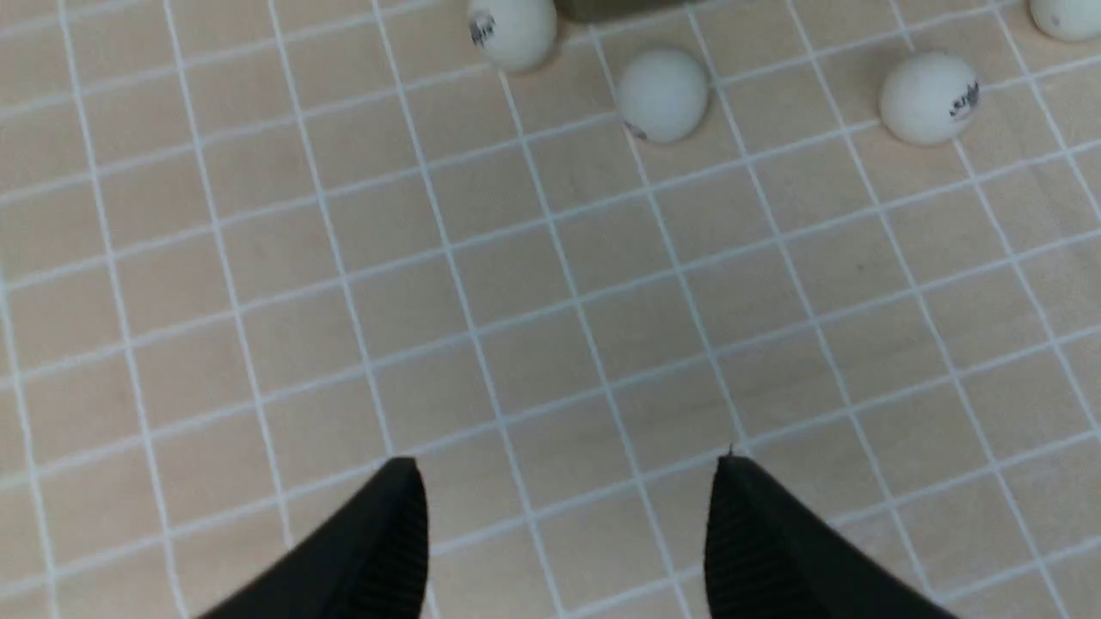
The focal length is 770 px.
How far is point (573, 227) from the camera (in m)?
0.350
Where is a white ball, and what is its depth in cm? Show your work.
Position in the image: (663, 82)
Endpoints: (662, 48), (662, 144)
Span in pixels = 144 - 48 = 96 px
Actual span ≈ 4.0 cm
Depth = focal length × actual span / span in pixels = 770 × 4.0 / 96 = 32.1 cm
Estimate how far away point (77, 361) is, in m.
0.333
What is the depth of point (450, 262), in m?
0.345
